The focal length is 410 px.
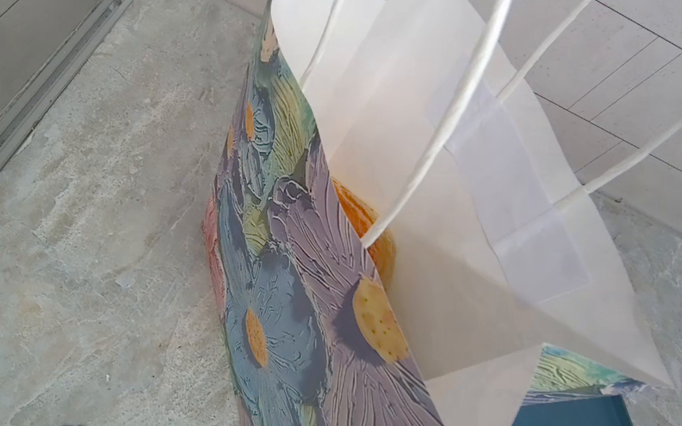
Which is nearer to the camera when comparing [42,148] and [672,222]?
[42,148]

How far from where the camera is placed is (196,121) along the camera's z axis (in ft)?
1.477

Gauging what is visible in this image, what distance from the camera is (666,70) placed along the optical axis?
58.8 centimetres

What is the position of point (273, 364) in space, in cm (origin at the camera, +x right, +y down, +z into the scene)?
(-4.2, 8.6, 24.5)

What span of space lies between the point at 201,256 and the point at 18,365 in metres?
0.166

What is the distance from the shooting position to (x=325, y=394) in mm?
192

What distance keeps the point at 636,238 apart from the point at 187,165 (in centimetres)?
68.8

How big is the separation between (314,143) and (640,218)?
768 mm

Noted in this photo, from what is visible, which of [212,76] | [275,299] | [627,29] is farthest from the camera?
[627,29]

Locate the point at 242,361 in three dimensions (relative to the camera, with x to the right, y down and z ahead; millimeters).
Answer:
(-78, 107, 308)

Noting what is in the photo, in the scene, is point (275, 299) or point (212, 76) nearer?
point (275, 299)

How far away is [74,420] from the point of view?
0.944ft

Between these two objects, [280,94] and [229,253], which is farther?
[229,253]

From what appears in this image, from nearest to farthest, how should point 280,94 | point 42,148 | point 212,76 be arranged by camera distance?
point 280,94
point 42,148
point 212,76

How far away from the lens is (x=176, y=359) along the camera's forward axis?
338 millimetres

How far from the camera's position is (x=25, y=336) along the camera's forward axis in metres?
0.294

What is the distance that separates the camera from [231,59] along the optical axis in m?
0.512

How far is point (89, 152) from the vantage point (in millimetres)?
379

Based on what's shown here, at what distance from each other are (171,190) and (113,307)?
0.122m

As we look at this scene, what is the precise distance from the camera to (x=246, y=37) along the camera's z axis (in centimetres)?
54.1

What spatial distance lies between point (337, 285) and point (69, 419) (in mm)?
268

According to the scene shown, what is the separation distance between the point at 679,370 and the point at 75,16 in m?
0.882

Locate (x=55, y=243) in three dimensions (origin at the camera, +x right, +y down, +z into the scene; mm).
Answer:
(-255, 25, 330)
